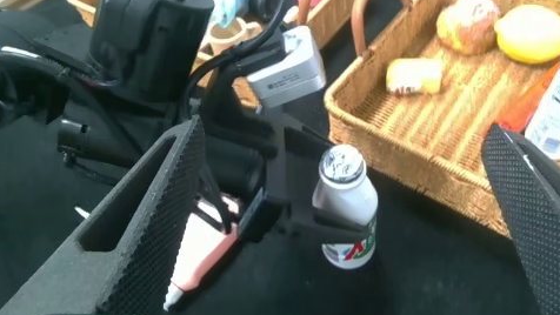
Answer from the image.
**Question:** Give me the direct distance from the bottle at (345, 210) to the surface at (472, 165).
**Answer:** Estimated: 19.5 cm.

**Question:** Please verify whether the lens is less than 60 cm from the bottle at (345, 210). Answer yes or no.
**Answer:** yes

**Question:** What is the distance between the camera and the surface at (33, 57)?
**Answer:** It's roughly 22.4 cm from the lens.

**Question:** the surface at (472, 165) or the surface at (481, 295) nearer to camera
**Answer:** I'd say the surface at (481, 295).

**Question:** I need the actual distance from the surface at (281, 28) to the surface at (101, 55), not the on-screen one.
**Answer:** The distance is about 10.1 cm.

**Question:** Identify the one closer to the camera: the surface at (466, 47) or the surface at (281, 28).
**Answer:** The surface at (281, 28) sits closer.

